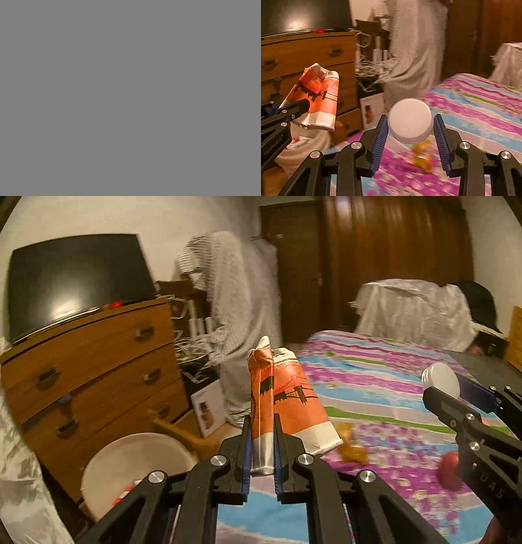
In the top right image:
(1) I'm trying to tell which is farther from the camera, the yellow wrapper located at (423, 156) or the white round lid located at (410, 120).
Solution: Looks like the yellow wrapper.
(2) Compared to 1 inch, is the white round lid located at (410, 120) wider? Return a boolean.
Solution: true
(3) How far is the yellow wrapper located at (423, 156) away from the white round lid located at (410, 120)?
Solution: Looks like 0.237 metres.
